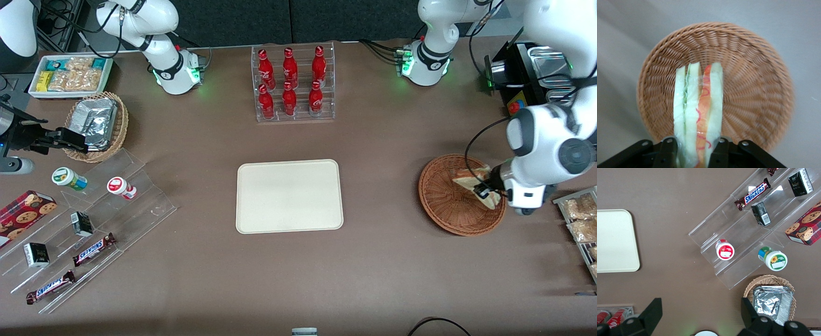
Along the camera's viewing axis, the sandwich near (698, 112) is twelve centimetres out.
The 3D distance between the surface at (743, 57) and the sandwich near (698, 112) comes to nineteen centimetres.
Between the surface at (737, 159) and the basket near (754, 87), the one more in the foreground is the surface at (737, 159).
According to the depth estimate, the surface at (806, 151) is thirty-two centimetres from the camera.
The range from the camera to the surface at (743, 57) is twenty-seven centimetres.
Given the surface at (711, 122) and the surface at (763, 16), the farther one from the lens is the surface at (763, 16).
